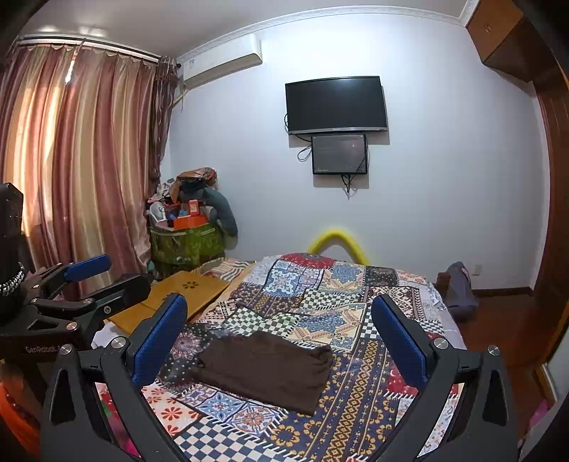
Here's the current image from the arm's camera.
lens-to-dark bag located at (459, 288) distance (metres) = 1.10
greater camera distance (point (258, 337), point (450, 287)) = point (450, 287)
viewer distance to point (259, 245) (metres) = 1.89
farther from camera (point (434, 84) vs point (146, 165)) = point (146, 165)
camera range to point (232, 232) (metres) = 1.88
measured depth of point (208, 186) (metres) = 1.79
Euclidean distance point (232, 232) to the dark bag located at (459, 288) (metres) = 1.87
